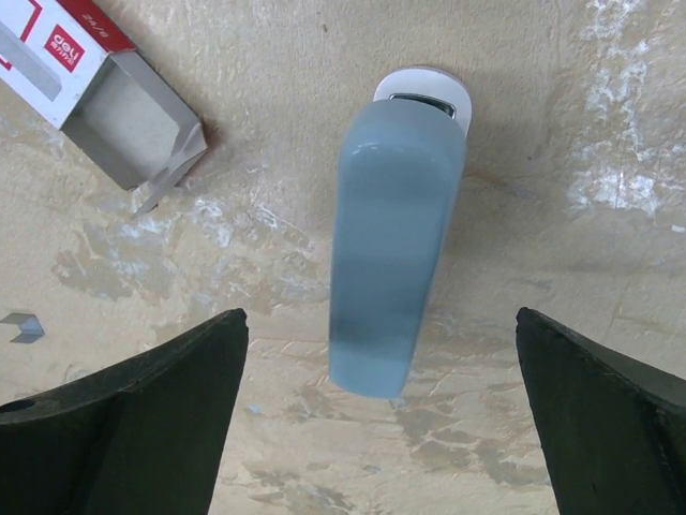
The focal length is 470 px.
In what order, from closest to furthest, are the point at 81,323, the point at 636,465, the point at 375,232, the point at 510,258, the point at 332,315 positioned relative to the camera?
the point at 636,465
the point at 375,232
the point at 332,315
the point at 510,258
the point at 81,323

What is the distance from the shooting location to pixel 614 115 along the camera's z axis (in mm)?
131

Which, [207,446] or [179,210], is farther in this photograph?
[179,210]

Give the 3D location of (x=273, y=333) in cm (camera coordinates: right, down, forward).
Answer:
(-3.0, 3.3, 20.9)

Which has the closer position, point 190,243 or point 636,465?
point 636,465

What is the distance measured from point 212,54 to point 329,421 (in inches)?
6.59

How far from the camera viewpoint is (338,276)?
4.92 inches

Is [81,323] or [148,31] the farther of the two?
[81,323]

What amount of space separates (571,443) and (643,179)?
0.089 metres

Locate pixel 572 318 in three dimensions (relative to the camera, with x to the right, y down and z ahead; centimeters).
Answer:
(8.6, 2.3, 16.7)

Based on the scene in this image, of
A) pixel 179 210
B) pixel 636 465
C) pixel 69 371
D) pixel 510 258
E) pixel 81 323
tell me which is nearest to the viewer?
pixel 636 465

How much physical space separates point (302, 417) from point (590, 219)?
16.2cm

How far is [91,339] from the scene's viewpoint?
0.790 feet

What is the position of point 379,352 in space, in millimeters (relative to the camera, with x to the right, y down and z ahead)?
(12, 29, 142)

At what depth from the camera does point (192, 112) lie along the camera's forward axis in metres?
0.163

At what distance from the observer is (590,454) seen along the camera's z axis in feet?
0.288

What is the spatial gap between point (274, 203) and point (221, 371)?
0.072 meters

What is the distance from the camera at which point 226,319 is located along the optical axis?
0.435 ft

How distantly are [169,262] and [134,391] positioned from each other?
12.5 cm

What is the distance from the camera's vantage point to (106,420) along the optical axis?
78 mm

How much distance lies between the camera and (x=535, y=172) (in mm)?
145

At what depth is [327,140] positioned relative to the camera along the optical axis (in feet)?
0.518
